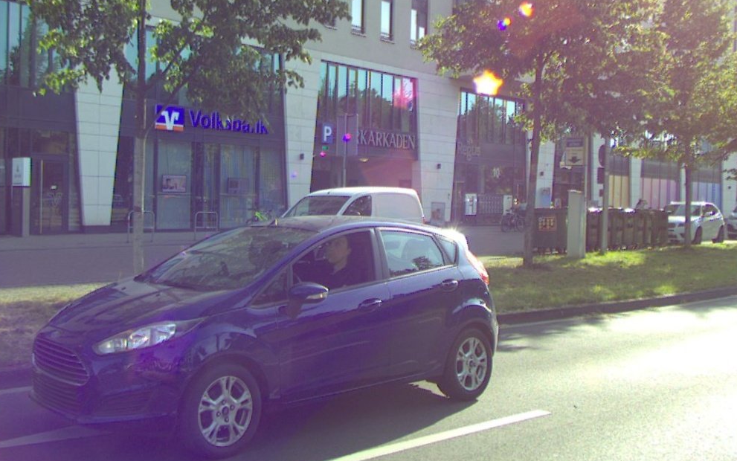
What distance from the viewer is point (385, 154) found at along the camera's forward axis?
34495 mm

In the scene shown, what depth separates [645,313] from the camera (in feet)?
40.6

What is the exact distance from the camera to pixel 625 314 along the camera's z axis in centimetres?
1212

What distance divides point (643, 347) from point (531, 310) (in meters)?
2.23

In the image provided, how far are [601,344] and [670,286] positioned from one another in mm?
6042

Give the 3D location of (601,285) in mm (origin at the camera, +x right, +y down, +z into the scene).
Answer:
(4033, 936, 14186)

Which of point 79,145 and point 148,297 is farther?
point 79,145

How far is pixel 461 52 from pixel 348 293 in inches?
470

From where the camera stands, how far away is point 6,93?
66.8 ft

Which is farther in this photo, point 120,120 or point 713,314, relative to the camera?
point 120,120

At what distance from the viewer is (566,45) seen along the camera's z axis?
15.4m

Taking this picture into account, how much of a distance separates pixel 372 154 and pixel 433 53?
18095 millimetres

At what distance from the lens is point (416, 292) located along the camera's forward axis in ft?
18.9

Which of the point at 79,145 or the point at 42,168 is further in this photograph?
the point at 42,168

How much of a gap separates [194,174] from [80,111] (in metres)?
5.02

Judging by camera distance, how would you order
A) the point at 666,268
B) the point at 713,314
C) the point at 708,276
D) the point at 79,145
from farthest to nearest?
the point at 79,145 → the point at 666,268 → the point at 708,276 → the point at 713,314

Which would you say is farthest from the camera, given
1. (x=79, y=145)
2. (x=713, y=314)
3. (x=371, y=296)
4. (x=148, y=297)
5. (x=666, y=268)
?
(x=79, y=145)

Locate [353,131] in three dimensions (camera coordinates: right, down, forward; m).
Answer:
(-0.61, -3.50, 27.64)

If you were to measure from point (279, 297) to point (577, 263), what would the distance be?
1431 cm

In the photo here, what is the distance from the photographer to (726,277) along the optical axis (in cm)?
1664

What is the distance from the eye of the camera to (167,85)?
32.7 feet

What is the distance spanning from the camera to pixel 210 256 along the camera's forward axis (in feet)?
19.4

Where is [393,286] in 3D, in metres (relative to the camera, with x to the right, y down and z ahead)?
(0.17, 0.40, 5.64)
